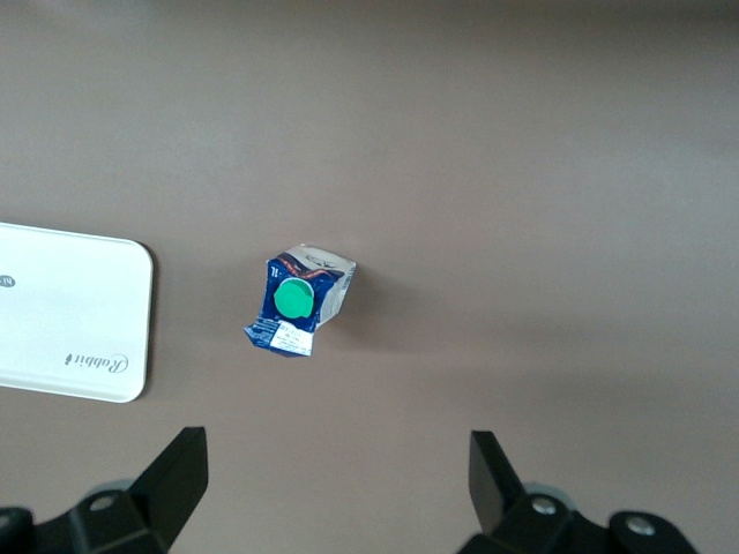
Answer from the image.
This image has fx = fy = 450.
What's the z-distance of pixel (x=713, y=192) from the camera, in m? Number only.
0.542

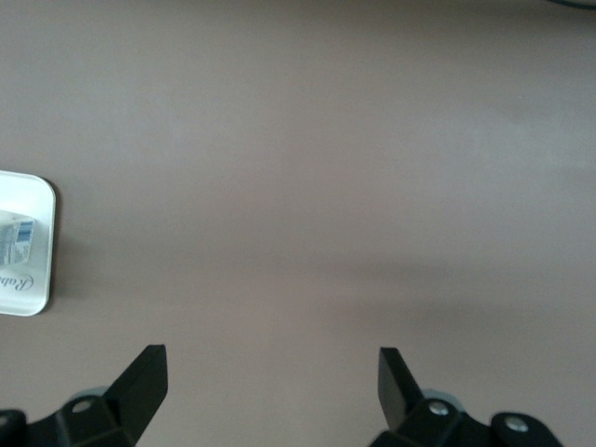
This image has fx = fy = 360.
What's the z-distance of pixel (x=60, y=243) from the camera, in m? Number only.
0.558

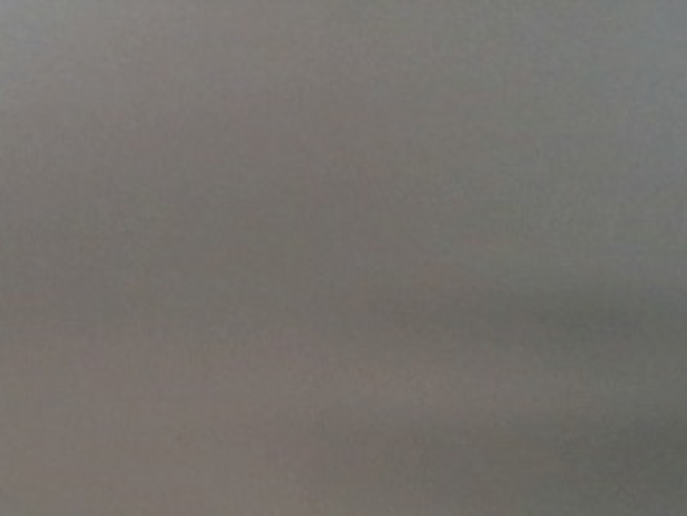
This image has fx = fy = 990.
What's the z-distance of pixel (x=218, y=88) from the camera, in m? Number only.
0.532

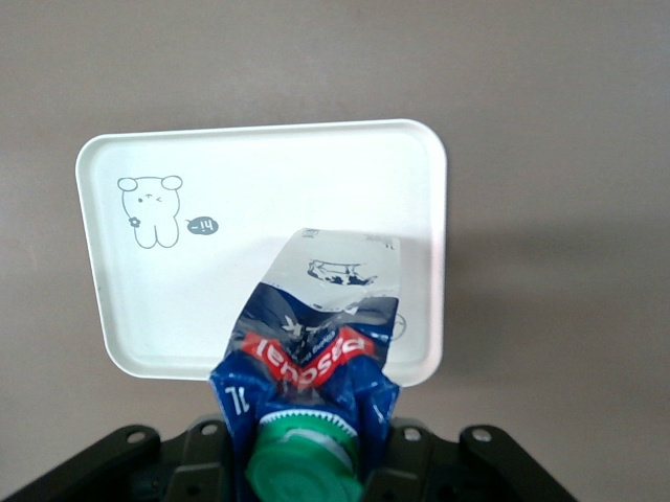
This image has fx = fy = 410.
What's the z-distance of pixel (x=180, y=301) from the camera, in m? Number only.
0.367

